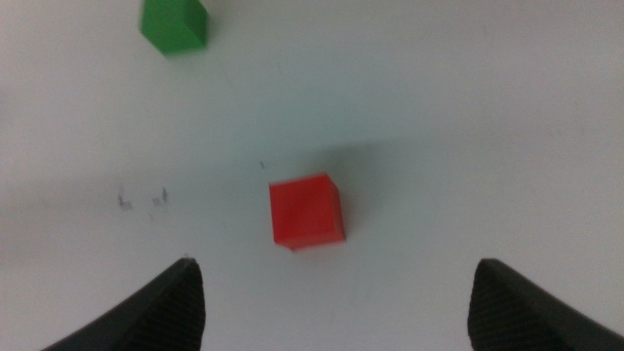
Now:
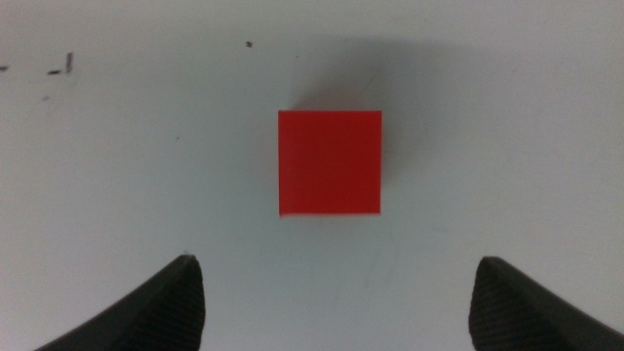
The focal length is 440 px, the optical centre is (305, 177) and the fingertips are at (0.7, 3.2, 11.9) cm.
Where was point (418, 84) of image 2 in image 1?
[364, 165]
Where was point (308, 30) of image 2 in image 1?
[294, 151]
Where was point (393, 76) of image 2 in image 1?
[347, 163]
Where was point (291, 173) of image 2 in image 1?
[278, 216]
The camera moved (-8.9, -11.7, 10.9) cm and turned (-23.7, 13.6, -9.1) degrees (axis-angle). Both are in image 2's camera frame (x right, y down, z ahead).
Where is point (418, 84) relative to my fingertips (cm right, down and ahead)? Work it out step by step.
In image 1: (364, 165)
Lens distortion: small
Without the rotation = (364, 165) rotated by (23.7, -13.6, 9.1) degrees = (276, -28)
Parallax in x = 276 - 418 = -142 px
Pixels from centre = 276 - 305 = -29 px
Depth = (focal length · move right - pixels from centre · move ahead) / parallax = (440 · (-8.9) - (-29) · 10.9) / (-142) = (-3916 - (-316.1)) / (-142) = -3599.9 / (-142) = 25.4 cm
Right of the camera = (x - centre x) · depth / focal length = (418 - 305) · 25.4 / 440 = 6.5 cm
Down from the camera = (y - centre y) · depth / focal length = (84 - 177) · 25.4 / 440 = -5.4 cm
From the fingertips = (right, down, depth) - fingertips = (6.5, -5.4, 25.4) - (0.7, 3.2, 11.9) = (5.8, -8.6, 13.5) cm
Would closing now pinch that exact spot? no
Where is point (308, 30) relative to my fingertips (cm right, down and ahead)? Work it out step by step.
In image 1: (294, 151)
Lens distortion: small
Without the rotation = (294, 151) rotated by (23.7, -13.6, 9.1) degrees = (199, -64)
Parallax in x = 199 - 308 = -109 px
Pixels from centre = 199 - 305 = -106 px
Depth = (focal length · move right - pixels from centre · move ahead) / parallax = (440 · (-8.9) - (-106) · 10.9) / (-109) = (-3916 - (-1155.4)) / (-109) = -2760.6 / (-109) = 25.3 cm
Right of the camera = (x - centre x) · depth / focal length = (308 - 305) · 25.3 / 440 = 0.2 cm
Down from the camera = (y - centre y) · depth / focal length = (30 - 177) · 25.3 / 440 = -8.5 cm
From the fingertips = (right, down, depth) - fingertips = (0.2, -8.5, 25.3) - (0.7, 3.2, 11.9) = (-0.5, -11.7, 13.4) cm
Would closing now pinch that exact spot? no
